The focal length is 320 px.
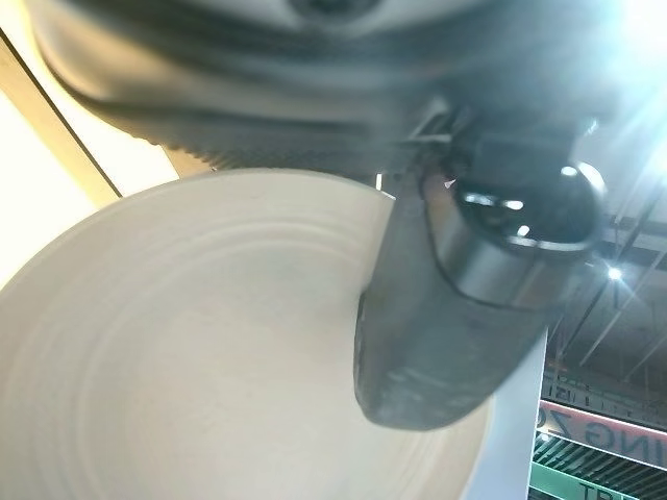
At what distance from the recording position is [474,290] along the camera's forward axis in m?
0.065

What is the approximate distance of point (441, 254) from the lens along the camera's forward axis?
71mm

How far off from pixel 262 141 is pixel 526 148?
0.229 ft

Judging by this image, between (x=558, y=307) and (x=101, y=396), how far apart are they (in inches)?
5.32

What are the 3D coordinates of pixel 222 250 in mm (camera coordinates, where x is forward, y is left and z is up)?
(95, 38, 4)

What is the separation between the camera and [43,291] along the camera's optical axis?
0.086 metres

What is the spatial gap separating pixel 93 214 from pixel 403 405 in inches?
4.13

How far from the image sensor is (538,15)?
0.211 ft

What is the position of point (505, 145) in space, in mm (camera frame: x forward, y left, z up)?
(73, -37, 27)

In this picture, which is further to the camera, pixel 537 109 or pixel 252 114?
pixel 252 114

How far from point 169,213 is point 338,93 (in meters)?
0.054

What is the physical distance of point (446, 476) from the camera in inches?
5.12

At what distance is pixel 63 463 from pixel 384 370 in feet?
0.326

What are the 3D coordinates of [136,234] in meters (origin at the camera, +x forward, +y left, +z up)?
(0.085, 0.057, 0.008)

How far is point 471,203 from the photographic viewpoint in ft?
0.231

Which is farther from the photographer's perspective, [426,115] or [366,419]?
[366,419]

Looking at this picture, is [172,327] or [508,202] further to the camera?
[172,327]

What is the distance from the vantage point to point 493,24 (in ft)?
0.222

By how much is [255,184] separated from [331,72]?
3.6cm

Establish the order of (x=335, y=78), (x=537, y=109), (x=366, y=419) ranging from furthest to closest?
(x=366, y=419) → (x=335, y=78) → (x=537, y=109)

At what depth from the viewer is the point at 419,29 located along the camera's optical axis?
0.072 meters

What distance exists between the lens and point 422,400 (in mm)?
90

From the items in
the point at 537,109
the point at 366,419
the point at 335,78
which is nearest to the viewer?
the point at 537,109
